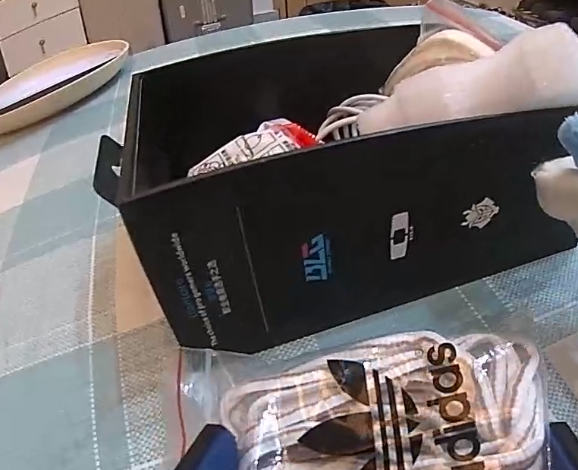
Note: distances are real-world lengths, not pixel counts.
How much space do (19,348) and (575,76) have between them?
9.51 inches

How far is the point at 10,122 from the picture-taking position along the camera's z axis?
37.8cm

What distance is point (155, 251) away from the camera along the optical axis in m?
0.13

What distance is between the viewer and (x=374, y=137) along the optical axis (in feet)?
0.41

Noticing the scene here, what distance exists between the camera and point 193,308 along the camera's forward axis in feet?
0.47

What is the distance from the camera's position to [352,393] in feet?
0.38

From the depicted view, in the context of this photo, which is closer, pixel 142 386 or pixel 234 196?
pixel 234 196

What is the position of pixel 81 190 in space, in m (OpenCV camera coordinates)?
(-0.135, -0.032, 0.280)

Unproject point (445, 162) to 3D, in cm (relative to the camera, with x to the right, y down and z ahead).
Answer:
(4.7, -2.3, 13.6)

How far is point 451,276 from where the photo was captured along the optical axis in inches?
6.72

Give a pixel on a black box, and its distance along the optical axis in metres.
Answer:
[360, 240], 0.146 metres

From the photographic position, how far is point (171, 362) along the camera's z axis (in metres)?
0.17

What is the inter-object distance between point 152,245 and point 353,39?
0.15 m

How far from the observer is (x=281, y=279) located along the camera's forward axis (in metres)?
0.15

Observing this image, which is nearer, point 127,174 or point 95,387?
point 127,174

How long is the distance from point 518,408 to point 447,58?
14.7 cm

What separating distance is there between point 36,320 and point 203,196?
131mm

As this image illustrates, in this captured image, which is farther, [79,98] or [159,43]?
[159,43]
